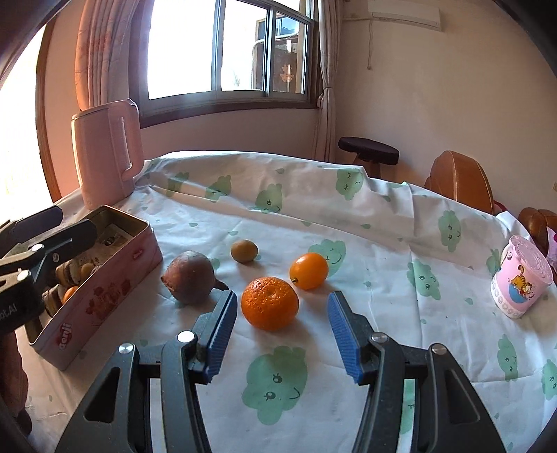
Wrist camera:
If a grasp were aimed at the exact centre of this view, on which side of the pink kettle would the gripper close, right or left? right
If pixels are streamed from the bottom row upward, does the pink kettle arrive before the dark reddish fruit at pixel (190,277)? no
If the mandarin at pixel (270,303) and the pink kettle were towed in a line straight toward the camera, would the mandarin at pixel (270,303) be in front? yes
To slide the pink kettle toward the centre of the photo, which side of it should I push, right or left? left
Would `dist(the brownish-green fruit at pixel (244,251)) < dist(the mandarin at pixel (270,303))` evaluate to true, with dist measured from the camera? no
